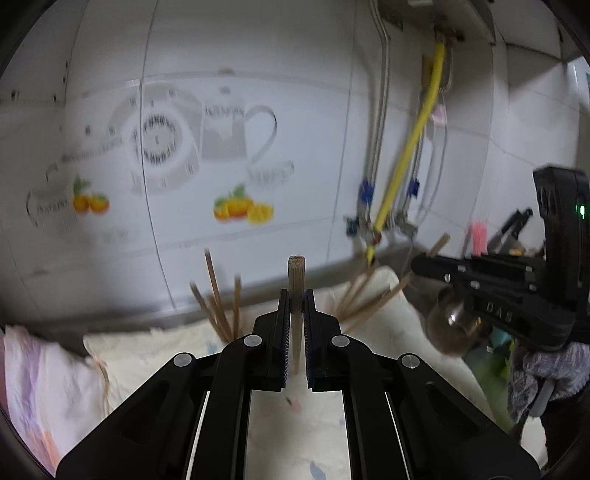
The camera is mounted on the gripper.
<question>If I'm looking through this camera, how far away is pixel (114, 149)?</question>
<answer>21.0 centimeters</answer>
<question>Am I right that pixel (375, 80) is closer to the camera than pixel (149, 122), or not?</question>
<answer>No</answer>
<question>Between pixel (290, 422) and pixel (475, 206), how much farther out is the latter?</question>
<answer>16.4 centimeters</answer>
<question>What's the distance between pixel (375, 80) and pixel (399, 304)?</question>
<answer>54.0 centimeters</answer>
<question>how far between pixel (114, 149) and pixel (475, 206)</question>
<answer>73.7 centimeters</answer>
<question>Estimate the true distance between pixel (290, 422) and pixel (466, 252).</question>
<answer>60.2 centimeters</answer>
